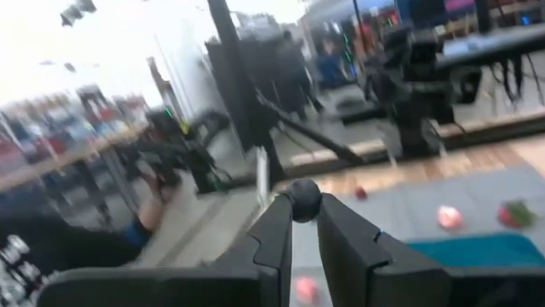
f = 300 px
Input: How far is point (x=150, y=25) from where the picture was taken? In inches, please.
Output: Roughly 149.6 inches.
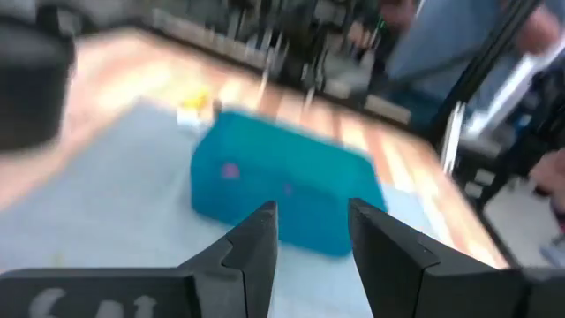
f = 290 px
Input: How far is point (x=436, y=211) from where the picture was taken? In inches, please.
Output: Roughly 17.6 inches.
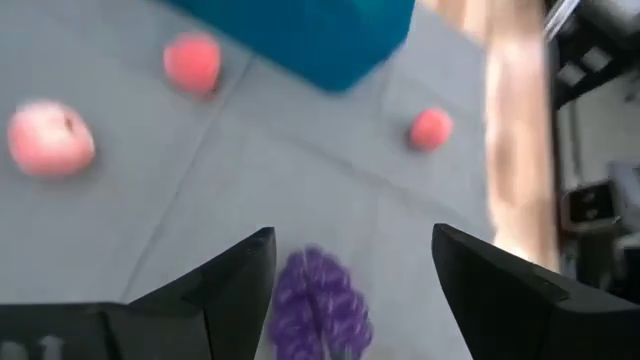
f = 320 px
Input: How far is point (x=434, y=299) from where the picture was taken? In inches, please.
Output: Roughly 8.9 inches.
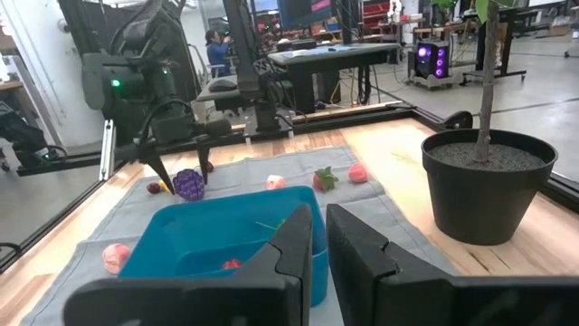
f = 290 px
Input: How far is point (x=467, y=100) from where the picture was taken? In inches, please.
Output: Roughly 141.4 inches.
